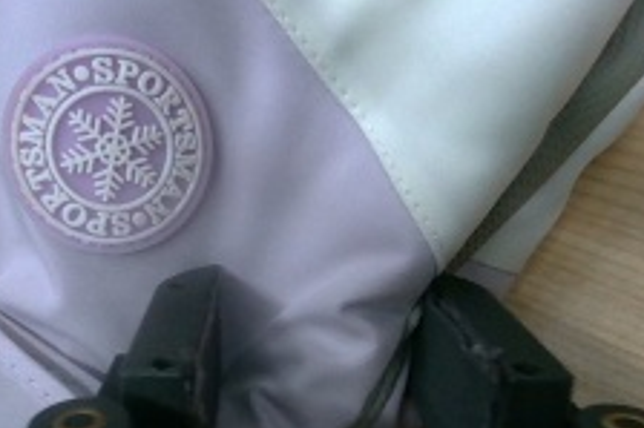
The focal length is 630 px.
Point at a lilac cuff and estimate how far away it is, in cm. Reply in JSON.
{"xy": [309, 320], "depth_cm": 9.0}
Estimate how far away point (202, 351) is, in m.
0.08
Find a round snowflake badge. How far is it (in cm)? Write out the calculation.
Location: (110, 147)
Edge pixels: (109, 44), (109, 245)
Size in pixels = 245 - 44 = 201 px
Real size ≈ 2.9 cm
Distance = focal length · real size / size in pixels = 630 · 2.9 / 201 = 9.1 cm
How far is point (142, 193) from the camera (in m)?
0.09
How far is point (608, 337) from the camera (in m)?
0.11
